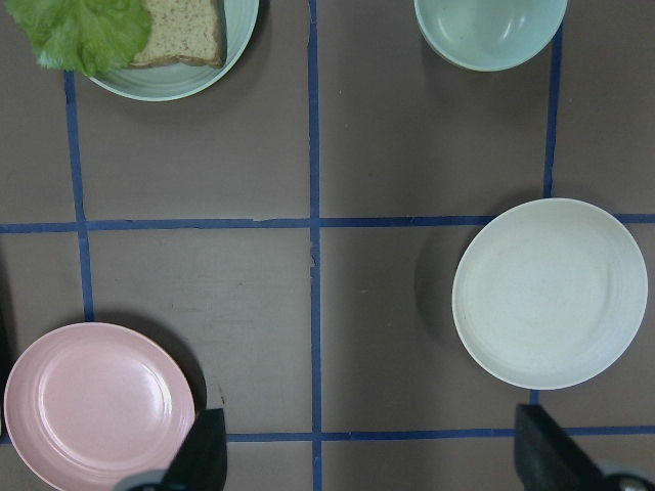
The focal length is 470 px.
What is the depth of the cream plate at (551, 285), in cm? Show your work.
Real size ≈ 20.1 cm
Edges: (550, 198), (550, 388)
Size in pixels = 388 - 198 = 190 px
Depth = focal length × real size / size in pixels = 470 × 20.1 / 190 = 49.7 cm
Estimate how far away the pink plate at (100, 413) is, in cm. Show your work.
Real size ≈ 19.5 cm
Edges: (11, 438), (180, 371)
Size in pixels = √((180 - 11)² + (438 - 371)²) = 182 px
Depth = focal length × real size / size in pixels = 470 × 19.5 / 182 = 50.4 cm
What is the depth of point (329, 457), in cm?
53.6
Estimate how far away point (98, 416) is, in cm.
52.4
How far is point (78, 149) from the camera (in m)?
0.484
